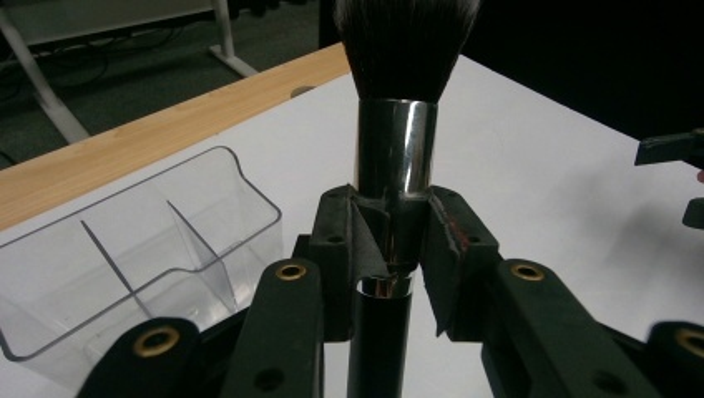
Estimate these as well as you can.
Prompt: What distance separates the makeup brush at column 397, row 150 from the camera?
1. 1.8 cm
2. 3.8 cm
3. 8.2 cm
Response: 3. 8.2 cm

Prompt: what is distance of point column 628, row 279 to the camera
1. 31.7 cm
2. 17.2 cm
Response: 1. 31.7 cm

Prompt: Figure out whether point column 495, row 106 or point column 684, row 287 is nearer the camera.
1. point column 684, row 287
2. point column 495, row 106
Response: 1. point column 684, row 287

Prompt: What's the depth of point column 294, row 160 in this frame?
1. 10.7 cm
2. 5.7 cm
3. 37.2 cm
4. 19.9 cm
Response: 3. 37.2 cm

Prompt: i need the depth for point column 117, row 22
1. 139.0 cm
2. 252.7 cm
3. 76.4 cm
Response: 1. 139.0 cm

